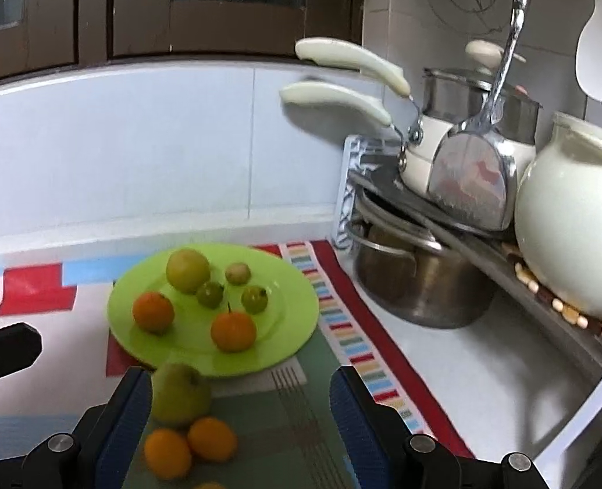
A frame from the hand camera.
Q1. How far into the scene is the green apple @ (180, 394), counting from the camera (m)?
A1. 0.222

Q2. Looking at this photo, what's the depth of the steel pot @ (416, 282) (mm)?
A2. 370

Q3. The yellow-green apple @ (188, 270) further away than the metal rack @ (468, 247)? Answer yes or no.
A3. Yes.

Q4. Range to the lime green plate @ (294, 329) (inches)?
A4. 13.3

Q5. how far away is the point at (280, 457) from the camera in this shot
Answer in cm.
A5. 22.9

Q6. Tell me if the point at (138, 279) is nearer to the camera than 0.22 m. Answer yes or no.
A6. No.

